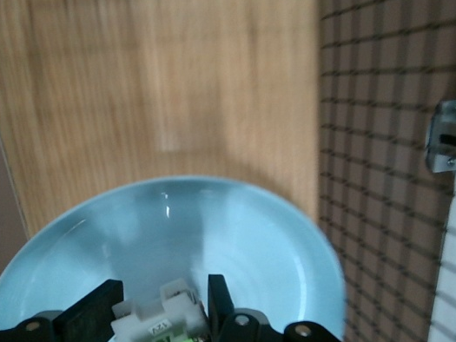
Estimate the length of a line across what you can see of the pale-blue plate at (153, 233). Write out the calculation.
Actual span ≈ 14.8 cm
Edges: (20, 250), (336, 258)
Span in pixels = √((336 − 20)² + (258 − 250)²) = 316 px
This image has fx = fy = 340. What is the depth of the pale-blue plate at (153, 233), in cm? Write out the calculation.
Depth = focal length × actual span / span in pixels = 340 × 14.8 / 316 = 15.9 cm
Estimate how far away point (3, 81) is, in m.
0.136
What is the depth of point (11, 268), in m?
0.142
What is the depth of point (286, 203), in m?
0.153
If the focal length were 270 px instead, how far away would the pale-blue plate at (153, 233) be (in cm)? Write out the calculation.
Depth = focal length × actual span / span in pixels = 270 × 14.8 / 316 = 12.6 cm
